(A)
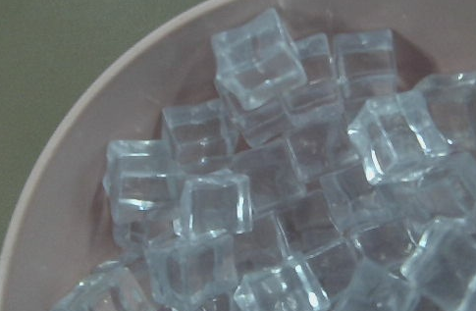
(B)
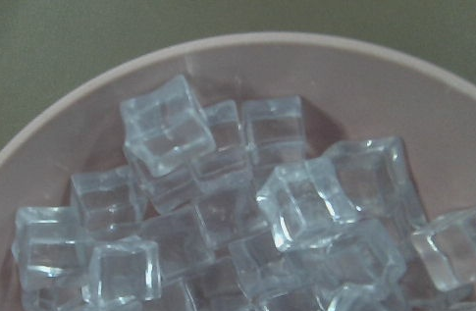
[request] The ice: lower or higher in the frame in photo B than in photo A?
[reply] lower
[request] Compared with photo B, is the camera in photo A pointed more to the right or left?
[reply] left
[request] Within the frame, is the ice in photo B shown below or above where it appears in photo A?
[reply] below
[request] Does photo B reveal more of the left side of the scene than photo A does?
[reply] no
